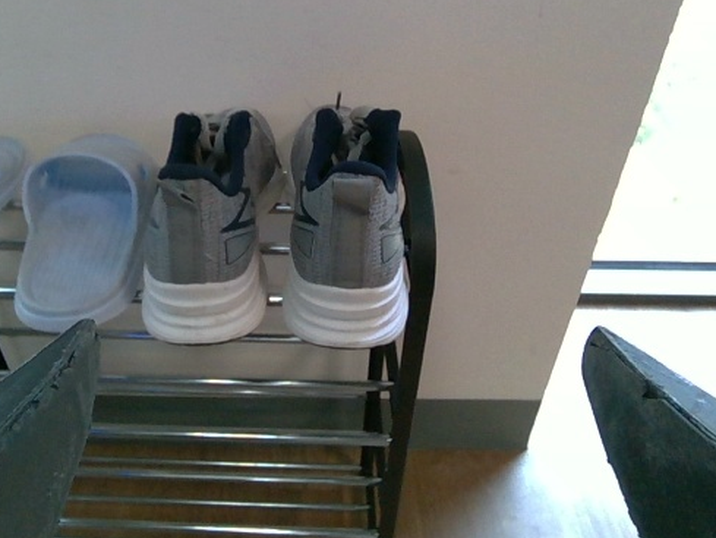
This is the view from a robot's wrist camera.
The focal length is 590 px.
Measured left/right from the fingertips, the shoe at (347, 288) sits 2.4 centimeters to the right.
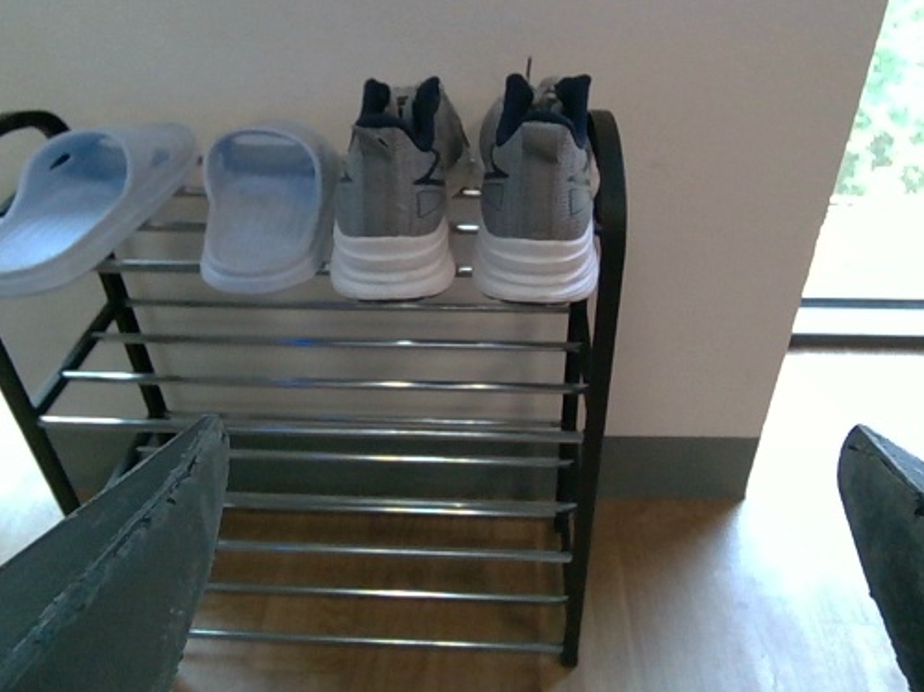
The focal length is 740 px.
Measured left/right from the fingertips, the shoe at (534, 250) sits 2.5 centimeters to the right.
